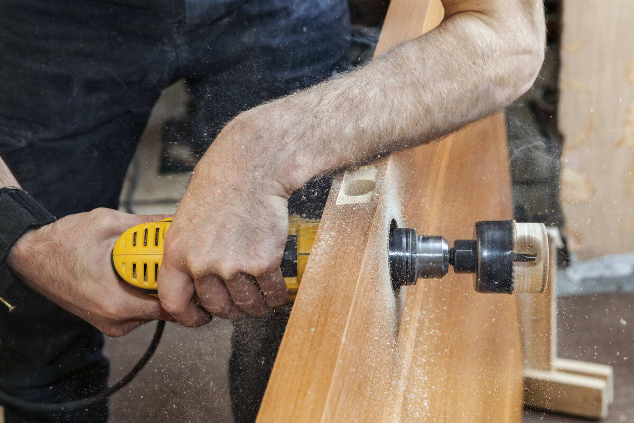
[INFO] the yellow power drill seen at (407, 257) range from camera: 52.7 cm
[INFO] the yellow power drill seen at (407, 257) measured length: 32.0 cm
